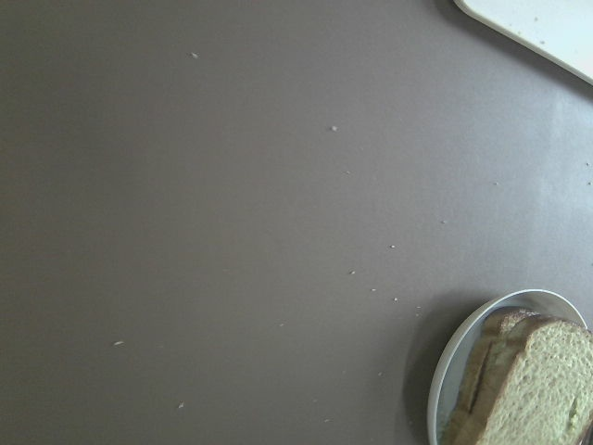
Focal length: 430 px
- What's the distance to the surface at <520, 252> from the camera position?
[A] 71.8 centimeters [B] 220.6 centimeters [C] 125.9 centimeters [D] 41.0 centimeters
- [D]
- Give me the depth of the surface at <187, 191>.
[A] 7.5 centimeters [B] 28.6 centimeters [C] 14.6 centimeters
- [B]
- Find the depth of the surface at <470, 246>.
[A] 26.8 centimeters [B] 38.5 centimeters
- [B]
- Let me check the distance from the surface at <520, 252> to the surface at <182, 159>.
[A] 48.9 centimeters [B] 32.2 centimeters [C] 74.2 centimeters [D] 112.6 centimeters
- [B]
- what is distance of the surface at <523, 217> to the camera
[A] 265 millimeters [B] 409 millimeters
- [B]
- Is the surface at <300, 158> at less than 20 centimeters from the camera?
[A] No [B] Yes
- [A]
